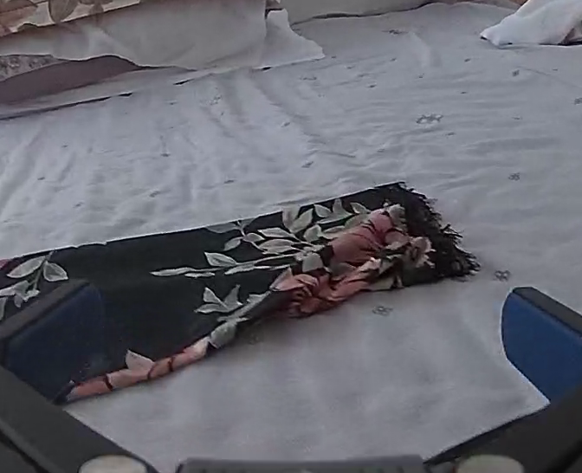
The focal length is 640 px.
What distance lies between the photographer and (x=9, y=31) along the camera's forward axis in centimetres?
114.6

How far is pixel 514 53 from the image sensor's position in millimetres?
969

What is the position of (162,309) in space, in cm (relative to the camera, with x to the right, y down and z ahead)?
(-8.8, 5.2, 43.8)

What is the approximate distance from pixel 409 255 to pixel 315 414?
0.489ft

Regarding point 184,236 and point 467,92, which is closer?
point 184,236

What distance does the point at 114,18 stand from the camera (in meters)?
1.188

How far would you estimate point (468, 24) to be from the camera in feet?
4.258

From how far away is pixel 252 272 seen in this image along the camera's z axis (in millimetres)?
464

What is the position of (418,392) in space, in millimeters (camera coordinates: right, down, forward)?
(67, 84, 333)

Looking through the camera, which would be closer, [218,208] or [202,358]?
[202,358]

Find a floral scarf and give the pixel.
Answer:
[313, 255]

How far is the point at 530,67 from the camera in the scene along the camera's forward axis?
871 millimetres

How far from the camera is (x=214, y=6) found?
3.999 feet

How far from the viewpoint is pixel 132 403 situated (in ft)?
1.181

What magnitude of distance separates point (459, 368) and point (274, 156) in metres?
0.439

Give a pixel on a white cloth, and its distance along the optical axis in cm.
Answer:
(572, 3), 97.5 cm

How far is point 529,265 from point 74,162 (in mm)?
633

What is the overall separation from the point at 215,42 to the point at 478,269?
37.58 inches

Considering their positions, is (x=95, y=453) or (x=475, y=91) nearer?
(x=95, y=453)
